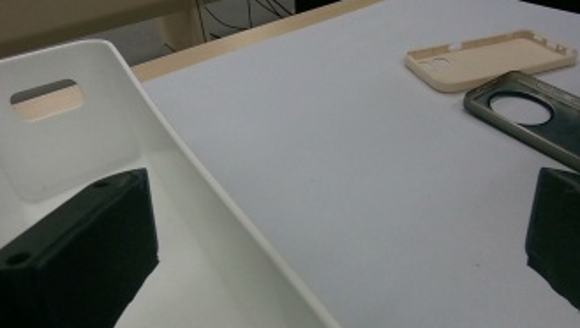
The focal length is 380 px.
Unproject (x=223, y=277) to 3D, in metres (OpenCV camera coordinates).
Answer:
(-0.036, 0.062, 0.213)

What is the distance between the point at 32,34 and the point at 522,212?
162.8 cm

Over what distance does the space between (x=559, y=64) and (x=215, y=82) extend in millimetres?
354

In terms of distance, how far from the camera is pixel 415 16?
20.09 inches

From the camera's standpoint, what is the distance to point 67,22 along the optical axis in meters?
1.411

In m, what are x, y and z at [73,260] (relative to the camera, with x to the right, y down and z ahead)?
(-0.035, 0.016, 0.064)

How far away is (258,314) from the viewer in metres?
0.172

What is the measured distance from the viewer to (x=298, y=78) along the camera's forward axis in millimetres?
399

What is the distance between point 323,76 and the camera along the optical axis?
0.398 meters

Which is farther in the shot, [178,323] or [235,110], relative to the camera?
[235,110]

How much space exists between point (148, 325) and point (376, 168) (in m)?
0.178

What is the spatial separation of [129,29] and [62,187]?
237.9cm

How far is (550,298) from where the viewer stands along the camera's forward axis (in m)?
0.193

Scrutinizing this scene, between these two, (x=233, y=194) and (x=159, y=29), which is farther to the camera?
(x=159, y=29)

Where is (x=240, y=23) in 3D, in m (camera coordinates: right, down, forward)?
(-0.276, -0.795, 2.153)

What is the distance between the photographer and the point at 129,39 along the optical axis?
2.258 metres

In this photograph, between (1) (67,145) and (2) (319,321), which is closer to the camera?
(2) (319,321)

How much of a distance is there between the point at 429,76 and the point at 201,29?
1525 mm

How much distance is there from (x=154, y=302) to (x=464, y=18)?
1.629 ft

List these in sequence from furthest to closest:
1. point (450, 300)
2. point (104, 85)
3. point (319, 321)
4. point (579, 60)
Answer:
1. point (579, 60)
2. point (104, 85)
3. point (450, 300)
4. point (319, 321)

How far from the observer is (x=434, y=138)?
0.305 meters

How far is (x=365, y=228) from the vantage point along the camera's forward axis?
24.0cm

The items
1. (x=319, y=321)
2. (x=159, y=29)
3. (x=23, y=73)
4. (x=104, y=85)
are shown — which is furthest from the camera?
(x=159, y=29)
